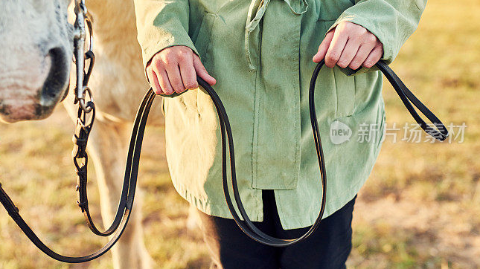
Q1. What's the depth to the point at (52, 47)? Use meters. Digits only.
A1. 1.215

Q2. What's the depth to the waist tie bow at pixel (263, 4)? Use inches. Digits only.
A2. 51.6

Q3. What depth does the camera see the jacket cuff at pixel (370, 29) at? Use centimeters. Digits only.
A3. 126.8

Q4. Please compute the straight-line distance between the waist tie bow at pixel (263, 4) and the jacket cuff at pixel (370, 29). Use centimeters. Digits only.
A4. 20.3

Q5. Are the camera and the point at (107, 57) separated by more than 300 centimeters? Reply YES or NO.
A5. NO

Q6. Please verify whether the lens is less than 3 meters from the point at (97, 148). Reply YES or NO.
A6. YES

